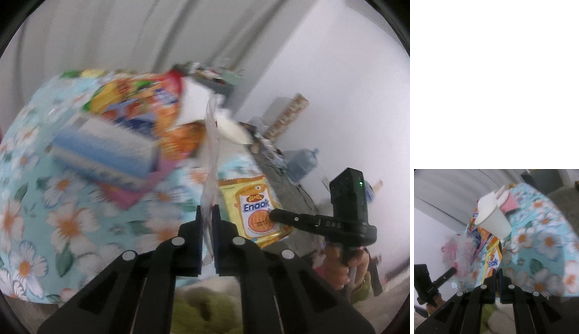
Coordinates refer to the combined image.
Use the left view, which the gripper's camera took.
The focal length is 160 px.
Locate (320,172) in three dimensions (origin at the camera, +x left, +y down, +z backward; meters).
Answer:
(-1.336, -0.009, -1.473)

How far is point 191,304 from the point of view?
0.496 feet

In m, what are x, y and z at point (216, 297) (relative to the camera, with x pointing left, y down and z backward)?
(-0.015, 0.168, -0.163)

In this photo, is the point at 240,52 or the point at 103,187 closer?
the point at 103,187

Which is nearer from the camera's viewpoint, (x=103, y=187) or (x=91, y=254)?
(x=91, y=254)

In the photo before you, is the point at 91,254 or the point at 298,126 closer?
the point at 91,254

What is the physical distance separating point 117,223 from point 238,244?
13.4cm

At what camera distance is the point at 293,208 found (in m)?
1.286

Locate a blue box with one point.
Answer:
(107, 151)

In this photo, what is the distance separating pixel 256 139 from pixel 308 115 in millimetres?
723

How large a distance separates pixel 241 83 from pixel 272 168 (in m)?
0.955

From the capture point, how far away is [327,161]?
4.553 feet

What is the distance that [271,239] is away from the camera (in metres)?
0.175

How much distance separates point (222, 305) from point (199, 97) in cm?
34.0

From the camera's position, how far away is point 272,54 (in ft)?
3.679

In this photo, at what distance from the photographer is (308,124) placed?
1462 mm

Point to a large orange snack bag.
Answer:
(144, 102)

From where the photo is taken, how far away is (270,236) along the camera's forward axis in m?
0.177

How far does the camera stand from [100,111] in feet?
0.698
